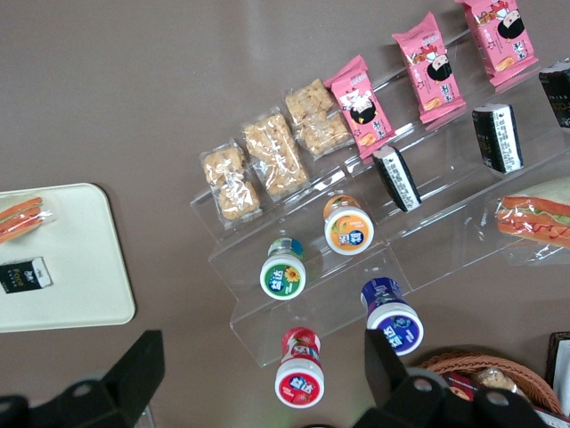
From where the picture was taken, the wrapped triangular sandwich at pixel [19, 218] is about 0.554 m away.
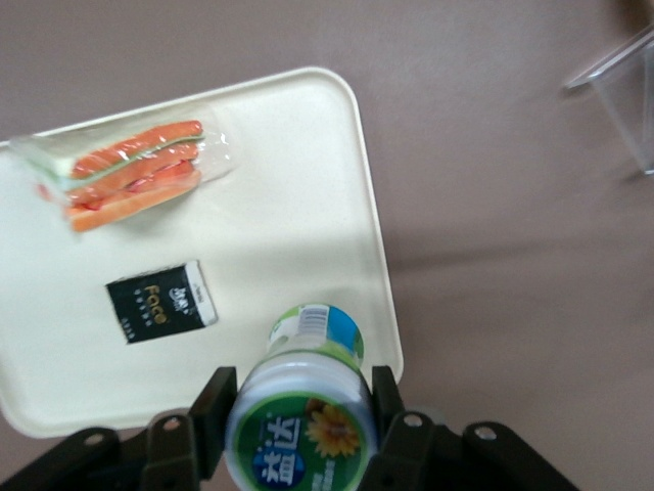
From where the picture was taken, the spot at pixel [626, 188] is about 0.286 m away.
